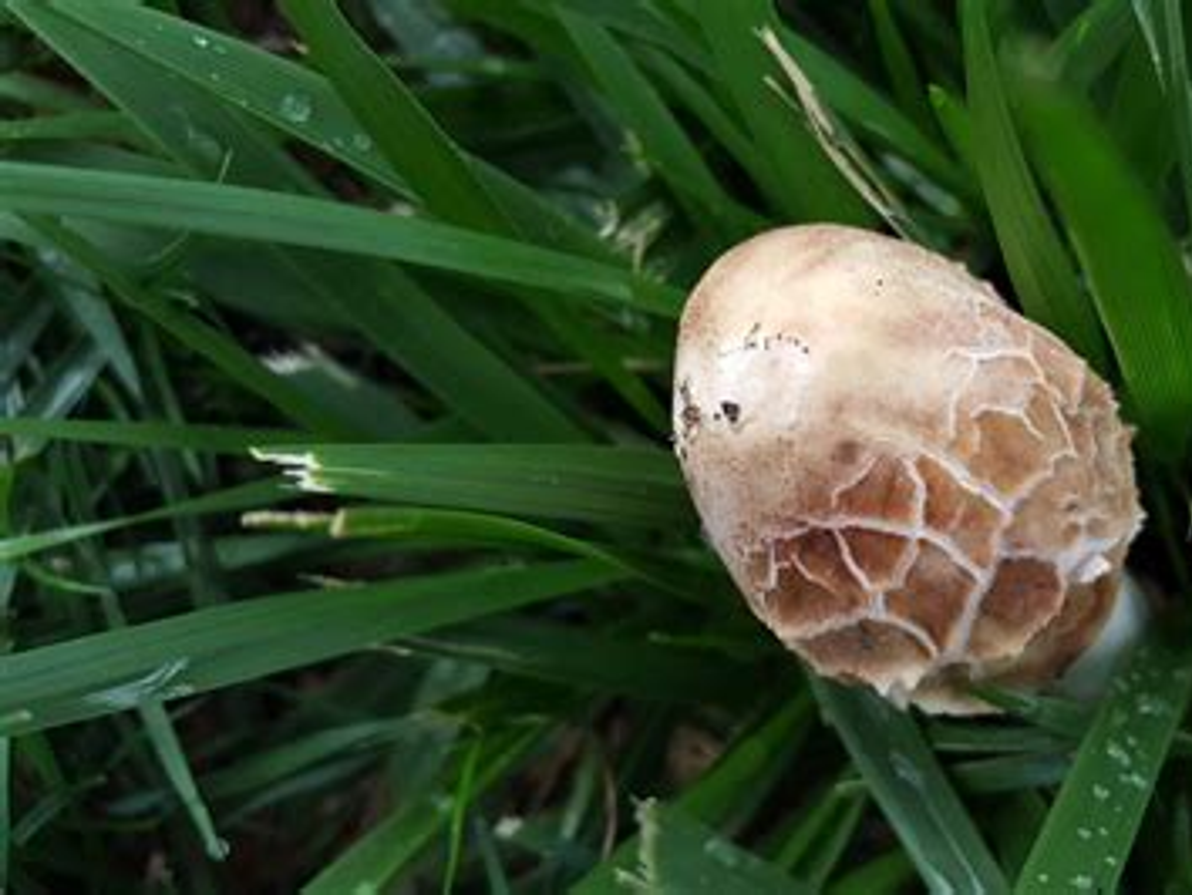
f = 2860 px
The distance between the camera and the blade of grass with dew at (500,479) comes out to 292 mm.
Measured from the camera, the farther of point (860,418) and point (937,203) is point (937,203).
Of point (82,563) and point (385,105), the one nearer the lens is point (385,105).
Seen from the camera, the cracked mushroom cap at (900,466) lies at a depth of 262 mm.
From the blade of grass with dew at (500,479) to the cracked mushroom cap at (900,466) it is 49 mm.
